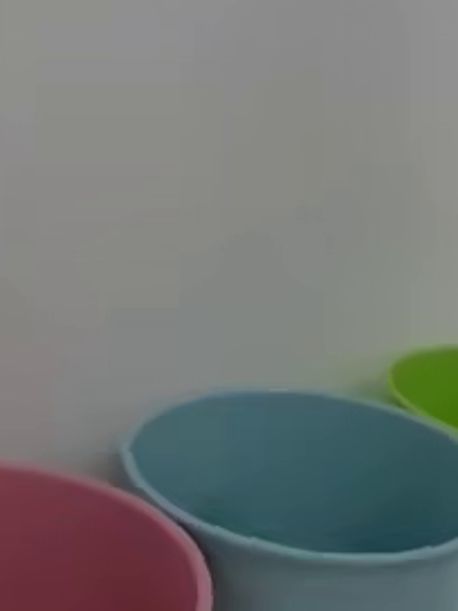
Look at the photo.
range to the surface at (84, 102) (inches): 14.5
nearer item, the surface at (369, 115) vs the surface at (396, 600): surface at (396, 600)
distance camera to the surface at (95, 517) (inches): 13.2
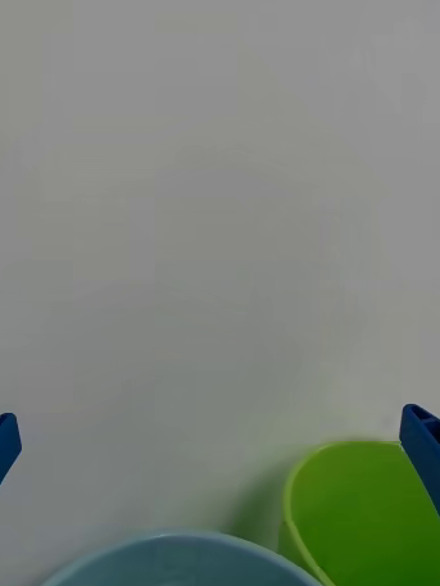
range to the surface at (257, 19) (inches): 8.2
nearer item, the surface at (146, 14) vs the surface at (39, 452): surface at (146, 14)
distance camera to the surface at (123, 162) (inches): 7.6
